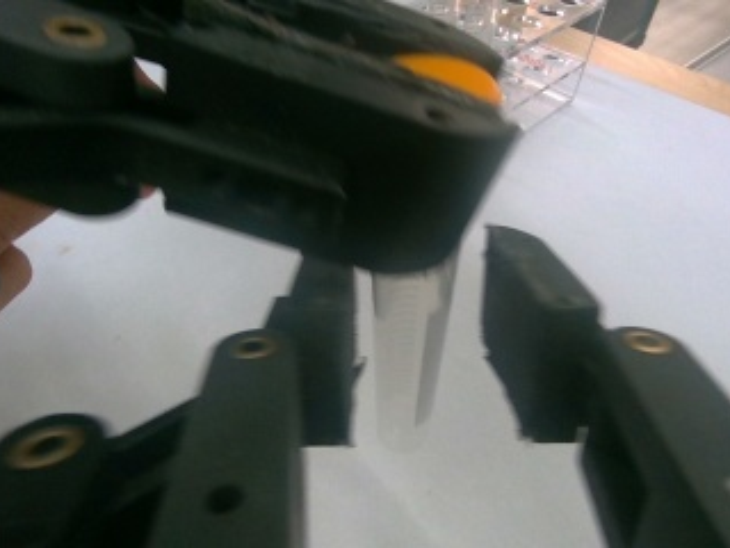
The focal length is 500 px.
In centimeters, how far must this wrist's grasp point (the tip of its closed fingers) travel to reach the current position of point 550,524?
11.2

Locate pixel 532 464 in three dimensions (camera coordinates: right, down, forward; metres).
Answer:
(0.063, 0.071, 0.183)

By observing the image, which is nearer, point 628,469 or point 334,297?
point 628,469

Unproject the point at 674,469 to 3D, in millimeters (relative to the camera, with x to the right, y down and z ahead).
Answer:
(39, 25, 61)

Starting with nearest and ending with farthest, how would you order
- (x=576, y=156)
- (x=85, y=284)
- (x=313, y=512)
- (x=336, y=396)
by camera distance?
(x=336, y=396) < (x=313, y=512) < (x=85, y=284) < (x=576, y=156)

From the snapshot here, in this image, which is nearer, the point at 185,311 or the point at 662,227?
the point at 185,311

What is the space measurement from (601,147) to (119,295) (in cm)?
29.6

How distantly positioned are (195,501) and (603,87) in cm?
40.3

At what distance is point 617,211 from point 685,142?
96 millimetres

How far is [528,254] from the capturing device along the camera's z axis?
10.9 centimetres

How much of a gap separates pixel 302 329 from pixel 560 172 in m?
0.26

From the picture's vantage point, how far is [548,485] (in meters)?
0.18

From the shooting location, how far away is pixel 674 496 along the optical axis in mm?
60

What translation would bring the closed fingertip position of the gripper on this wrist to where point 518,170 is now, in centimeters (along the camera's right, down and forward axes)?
(8.1, -7.0, 18.7)

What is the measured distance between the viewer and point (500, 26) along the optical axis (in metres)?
0.28

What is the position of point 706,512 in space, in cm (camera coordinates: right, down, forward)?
(3.8, 2.7, 5.4)

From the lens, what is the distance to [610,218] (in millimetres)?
272

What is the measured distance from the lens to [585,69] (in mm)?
384

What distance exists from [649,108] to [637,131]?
3.4 cm

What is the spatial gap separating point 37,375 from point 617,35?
6.220 feet

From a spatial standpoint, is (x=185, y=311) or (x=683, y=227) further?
(x=683, y=227)

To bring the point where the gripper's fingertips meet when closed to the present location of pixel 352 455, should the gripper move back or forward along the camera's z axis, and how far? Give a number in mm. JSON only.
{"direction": "forward", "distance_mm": 75}

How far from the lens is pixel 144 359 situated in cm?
21.6

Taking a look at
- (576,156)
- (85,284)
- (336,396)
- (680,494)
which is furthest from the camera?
(576,156)

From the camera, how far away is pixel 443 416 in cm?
19.6

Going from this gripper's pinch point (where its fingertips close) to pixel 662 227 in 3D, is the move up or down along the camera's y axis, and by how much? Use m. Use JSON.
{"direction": "up", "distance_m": 0.032}

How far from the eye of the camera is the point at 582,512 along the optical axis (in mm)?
172
